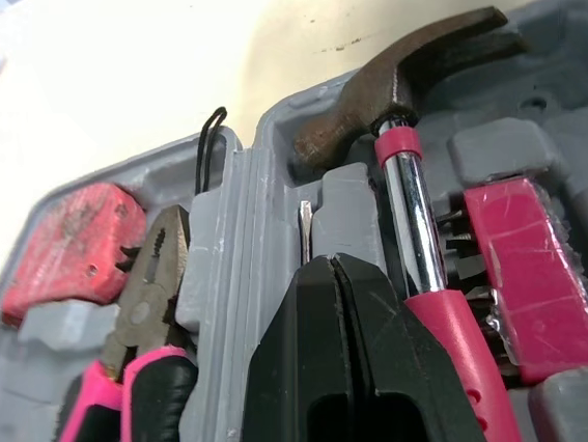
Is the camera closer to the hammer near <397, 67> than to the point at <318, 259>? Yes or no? no
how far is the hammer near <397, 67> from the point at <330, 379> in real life approximately 9.2 cm
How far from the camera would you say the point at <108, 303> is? approximately 13.9 cm
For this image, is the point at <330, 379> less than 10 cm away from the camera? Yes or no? yes
